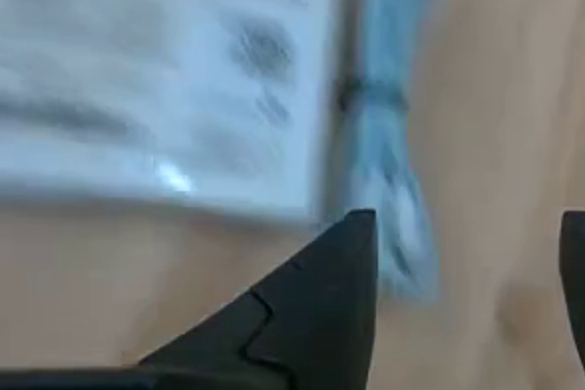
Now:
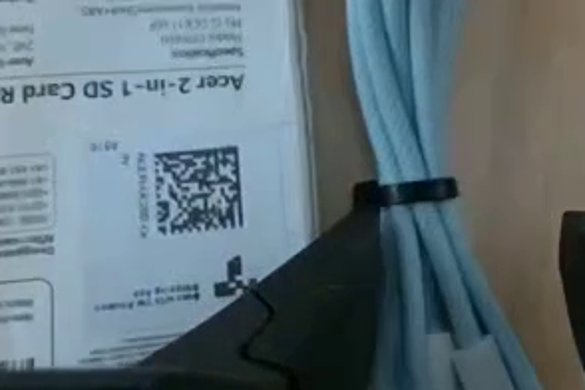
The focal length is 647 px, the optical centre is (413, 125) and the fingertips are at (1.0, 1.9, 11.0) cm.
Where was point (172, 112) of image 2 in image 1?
[257, 4]
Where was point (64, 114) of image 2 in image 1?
out of view
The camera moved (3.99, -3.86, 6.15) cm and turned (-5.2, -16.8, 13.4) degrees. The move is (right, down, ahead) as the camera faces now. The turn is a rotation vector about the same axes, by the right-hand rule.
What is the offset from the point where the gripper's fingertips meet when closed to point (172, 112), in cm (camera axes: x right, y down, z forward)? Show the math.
In image 1: (257, 4)
Lens distortion: small
Without the rotation = (257, 4) rotated by (5.2, 16.8, -13.4) degrees = (417, -36)
Parallax in x = 417 - 172 = 245 px
Pixels from centre = 417 - 413 = 4 px
Depth = (focal length · move right - pixels from centre · move ahead) / parallax = (647 · 3.99 - 4 · 6.15) / 245 = (2581.53 - 24.6) / 245 = 2556.93 / 245 = 10.4 cm
Right of the camera = (x - centre x) · depth / focal length = (172 - 413) · 10.4 / 647 = -3.9 cm
Down from the camera = (y - centre y) · depth / focal length = (112 - 125) · 10.4 / 647 = -0.2 cm
Offset = (right, down, depth) - fingertips = (-3.9, -0.2, 10.4) - (1.0, 1.9, 11.0) = (-4.9, -2.1, -0.6) cm
If I closed now, would that point be between the fingertips? no
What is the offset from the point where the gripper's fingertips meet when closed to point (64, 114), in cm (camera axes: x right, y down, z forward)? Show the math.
In image 1: out of view, so can't triangulate
Depth by eye ≈ 10.0 cm
Right of the camera = (x - centre x) · depth / focal length = (64 - 413) · 10.0 / 647 = -5.4 cm
Down from the camera = (y - centre y) · depth / focal length = (114 - 125) · 10.0 / 647 = -0.2 cm
Offset = (right, down, depth) - fingertips = (-5.4, -0.2, 10.0) - (1.0, 1.9, 11.0) = (-6.4, -2.1, -1.0) cm
If I closed now, would that point be between the fingertips? no
